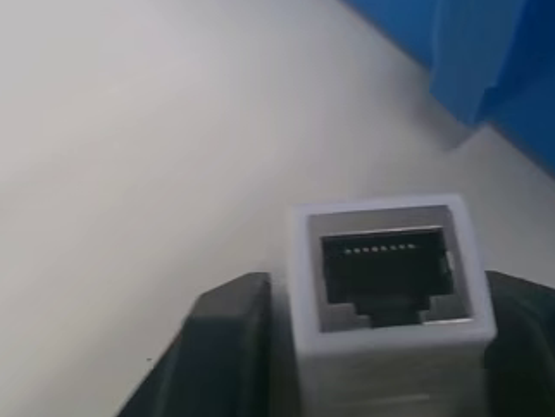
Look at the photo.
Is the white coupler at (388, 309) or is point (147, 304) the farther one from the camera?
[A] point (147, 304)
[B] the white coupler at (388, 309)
A
